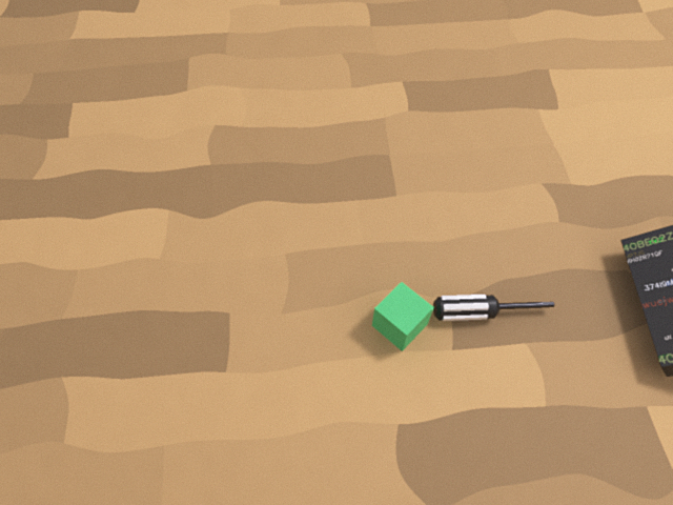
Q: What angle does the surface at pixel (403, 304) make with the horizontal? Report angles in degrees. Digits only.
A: 0
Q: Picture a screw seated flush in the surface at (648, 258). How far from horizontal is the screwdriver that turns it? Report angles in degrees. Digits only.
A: 54
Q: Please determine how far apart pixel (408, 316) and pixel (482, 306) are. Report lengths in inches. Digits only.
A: 2.5
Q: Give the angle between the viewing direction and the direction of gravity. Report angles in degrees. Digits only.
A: 32
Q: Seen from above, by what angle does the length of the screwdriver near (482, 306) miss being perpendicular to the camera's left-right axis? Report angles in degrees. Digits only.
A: 87
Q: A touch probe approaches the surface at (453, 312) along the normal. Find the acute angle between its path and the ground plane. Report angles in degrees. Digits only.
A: 38
